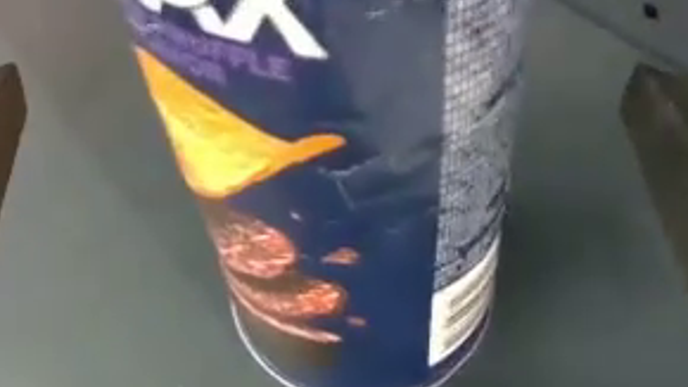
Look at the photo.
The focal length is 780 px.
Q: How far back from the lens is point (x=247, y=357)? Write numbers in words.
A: twenty centimetres
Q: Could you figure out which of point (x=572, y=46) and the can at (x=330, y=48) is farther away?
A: point (x=572, y=46)
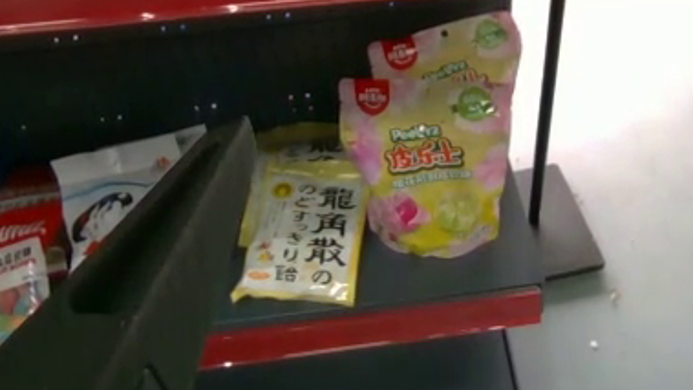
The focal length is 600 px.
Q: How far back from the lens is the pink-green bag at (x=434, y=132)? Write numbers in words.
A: fifty-nine centimetres
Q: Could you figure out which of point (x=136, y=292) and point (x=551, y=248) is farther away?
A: point (x=551, y=248)
